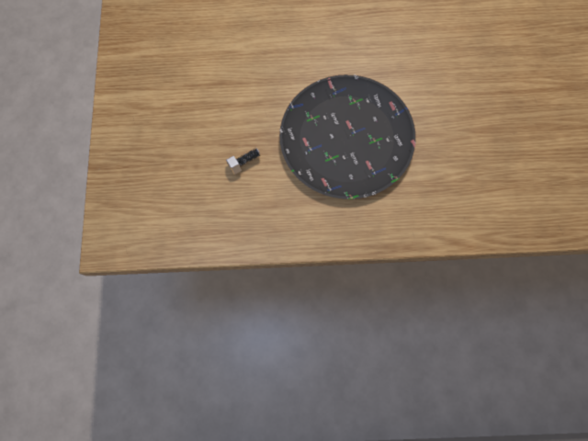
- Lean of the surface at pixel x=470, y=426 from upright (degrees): 90
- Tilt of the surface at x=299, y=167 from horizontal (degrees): 25
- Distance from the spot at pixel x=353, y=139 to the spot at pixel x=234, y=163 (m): 0.189
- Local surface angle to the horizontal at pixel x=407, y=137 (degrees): 27
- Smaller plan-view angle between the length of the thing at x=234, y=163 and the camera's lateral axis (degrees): 30
